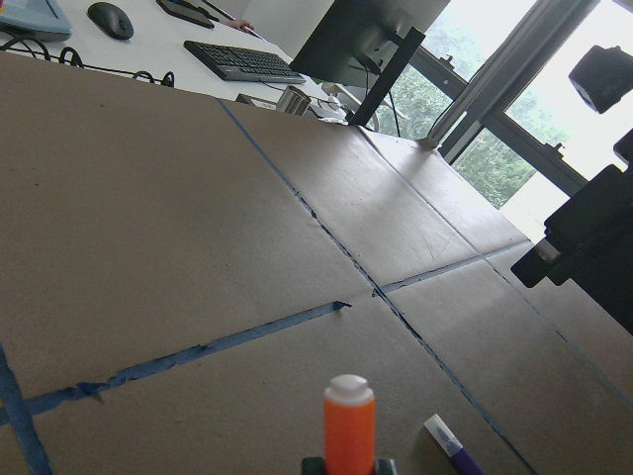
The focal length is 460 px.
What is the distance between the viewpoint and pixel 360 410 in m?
0.148

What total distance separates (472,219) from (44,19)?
2.961 feet

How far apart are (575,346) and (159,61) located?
0.974 meters

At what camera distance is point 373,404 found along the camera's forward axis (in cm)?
15.5

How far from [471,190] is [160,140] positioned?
0.925 m

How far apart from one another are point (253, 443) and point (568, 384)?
0.551 meters

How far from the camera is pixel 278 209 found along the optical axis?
571mm

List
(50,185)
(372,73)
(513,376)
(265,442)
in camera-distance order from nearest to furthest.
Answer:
(265,442), (50,185), (513,376), (372,73)

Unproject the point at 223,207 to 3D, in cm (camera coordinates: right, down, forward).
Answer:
(-10.3, -3.6, 50.4)

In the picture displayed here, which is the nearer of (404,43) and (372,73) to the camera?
(404,43)

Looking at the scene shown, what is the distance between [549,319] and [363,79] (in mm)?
748

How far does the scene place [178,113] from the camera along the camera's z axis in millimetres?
606

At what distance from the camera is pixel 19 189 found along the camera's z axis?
1.181 feet

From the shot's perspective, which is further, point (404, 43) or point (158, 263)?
point (404, 43)

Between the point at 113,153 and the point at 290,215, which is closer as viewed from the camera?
the point at 113,153

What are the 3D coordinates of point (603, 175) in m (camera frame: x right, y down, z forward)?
(0.205, -0.046, 0.327)

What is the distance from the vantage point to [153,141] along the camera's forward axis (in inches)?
20.64

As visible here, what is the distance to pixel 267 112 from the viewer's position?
800 millimetres

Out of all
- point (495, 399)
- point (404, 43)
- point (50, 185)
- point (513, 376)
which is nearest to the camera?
point (50, 185)

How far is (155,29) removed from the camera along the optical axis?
3.565 ft

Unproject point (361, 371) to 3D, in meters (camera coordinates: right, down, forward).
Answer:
(0.042, 0.124, 0.433)

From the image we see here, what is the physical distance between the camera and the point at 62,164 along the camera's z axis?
1.343ft

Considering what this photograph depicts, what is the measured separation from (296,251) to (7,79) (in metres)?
0.339
